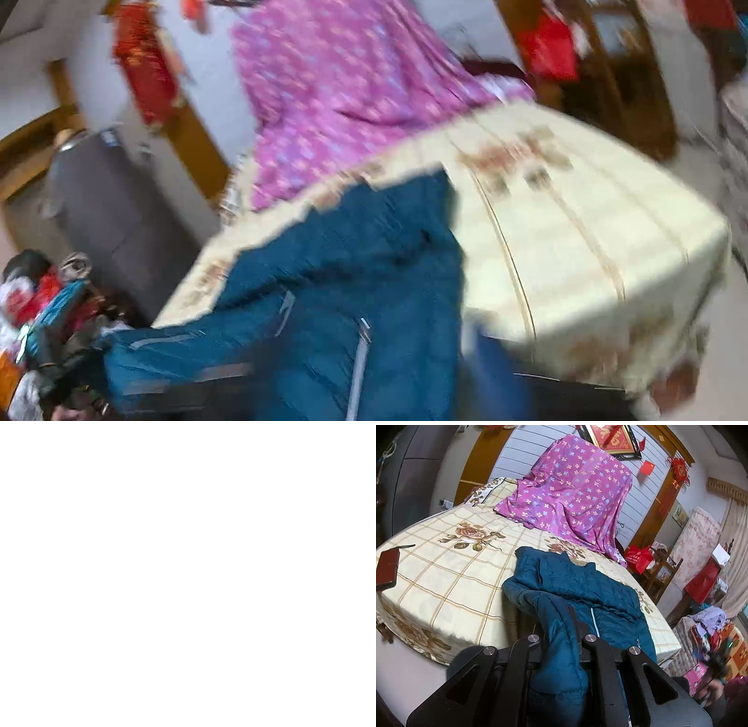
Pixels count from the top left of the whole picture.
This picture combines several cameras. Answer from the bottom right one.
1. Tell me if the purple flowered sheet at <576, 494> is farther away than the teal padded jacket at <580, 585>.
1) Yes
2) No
1) Yes
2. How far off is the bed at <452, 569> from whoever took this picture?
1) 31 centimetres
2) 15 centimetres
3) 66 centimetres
1) 31 centimetres
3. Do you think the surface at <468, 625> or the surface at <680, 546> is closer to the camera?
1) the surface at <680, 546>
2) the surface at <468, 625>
2) the surface at <468, 625>
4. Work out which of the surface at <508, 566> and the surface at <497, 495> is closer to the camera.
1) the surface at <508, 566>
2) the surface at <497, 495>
1) the surface at <508, 566>
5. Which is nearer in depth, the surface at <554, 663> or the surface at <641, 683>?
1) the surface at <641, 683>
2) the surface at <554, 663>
1) the surface at <641, 683>
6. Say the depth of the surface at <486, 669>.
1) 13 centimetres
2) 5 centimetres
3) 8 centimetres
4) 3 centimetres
2) 5 centimetres
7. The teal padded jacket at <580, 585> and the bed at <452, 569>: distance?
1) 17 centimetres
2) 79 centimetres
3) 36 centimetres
3) 36 centimetres
